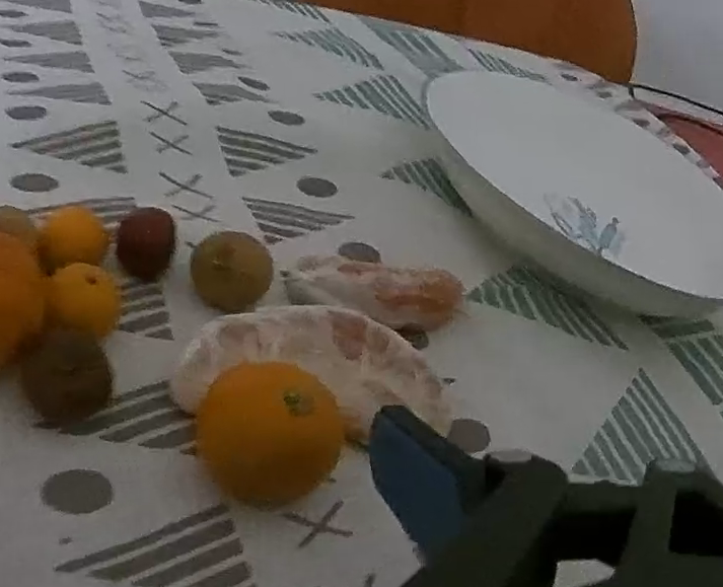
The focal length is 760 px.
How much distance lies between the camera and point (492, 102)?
42.2cm

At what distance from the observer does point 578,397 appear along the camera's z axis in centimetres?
28.3

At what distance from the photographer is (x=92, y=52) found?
378 mm

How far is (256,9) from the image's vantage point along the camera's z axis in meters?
0.510

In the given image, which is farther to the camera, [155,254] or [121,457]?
[155,254]

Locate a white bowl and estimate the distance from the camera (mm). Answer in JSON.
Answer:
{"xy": [596, 192], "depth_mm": 429}

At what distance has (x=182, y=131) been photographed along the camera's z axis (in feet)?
1.080

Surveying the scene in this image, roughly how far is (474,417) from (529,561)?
173mm

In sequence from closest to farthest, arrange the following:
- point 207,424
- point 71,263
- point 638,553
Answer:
point 638,553
point 207,424
point 71,263

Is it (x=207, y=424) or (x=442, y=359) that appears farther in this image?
(x=442, y=359)

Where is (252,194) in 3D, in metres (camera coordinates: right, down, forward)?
(-0.046, -0.043, 0.319)

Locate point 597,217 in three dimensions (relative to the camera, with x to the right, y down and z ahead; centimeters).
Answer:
(13.4, -4.0, 40.9)

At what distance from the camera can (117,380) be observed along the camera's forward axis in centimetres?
21.6

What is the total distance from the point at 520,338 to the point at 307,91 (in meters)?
0.198

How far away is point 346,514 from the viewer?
20.7 centimetres

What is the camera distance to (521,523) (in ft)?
0.292

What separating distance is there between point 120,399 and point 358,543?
8.0 centimetres

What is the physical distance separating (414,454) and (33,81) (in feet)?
0.962
